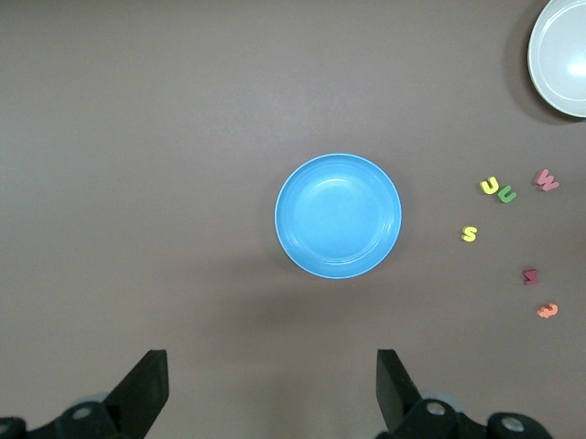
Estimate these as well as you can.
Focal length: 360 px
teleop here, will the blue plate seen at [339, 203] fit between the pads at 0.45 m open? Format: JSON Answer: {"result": true}
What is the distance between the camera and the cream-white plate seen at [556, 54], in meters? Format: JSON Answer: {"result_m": 0.526}
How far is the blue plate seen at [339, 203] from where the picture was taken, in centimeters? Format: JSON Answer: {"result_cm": 56.9}
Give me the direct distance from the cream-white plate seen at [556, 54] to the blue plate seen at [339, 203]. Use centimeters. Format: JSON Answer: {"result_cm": 39.1}
